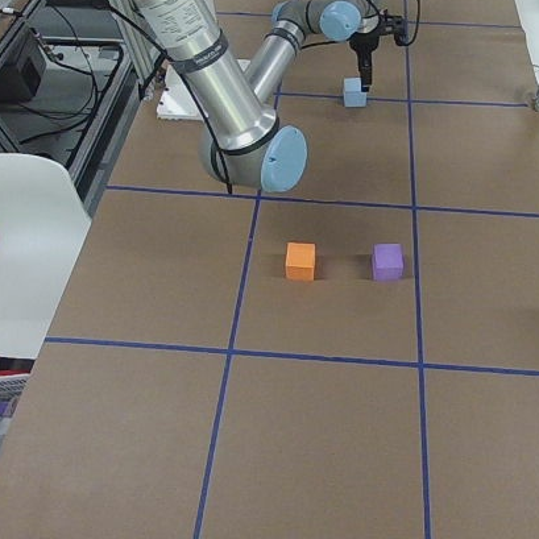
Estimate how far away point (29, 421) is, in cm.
93.9
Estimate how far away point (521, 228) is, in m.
1.198
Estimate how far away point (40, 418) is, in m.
0.944
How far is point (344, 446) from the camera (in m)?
0.916
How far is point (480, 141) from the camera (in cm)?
136.8
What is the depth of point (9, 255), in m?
1.607
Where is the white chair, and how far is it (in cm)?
(36, 208), 153.1 cm
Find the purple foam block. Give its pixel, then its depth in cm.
(388, 257), 108.2 cm
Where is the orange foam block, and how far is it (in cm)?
(301, 257), 107.7 cm
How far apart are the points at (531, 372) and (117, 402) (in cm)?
83.3
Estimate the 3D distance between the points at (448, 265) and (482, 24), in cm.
99.1
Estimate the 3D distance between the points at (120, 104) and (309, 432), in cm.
221.3
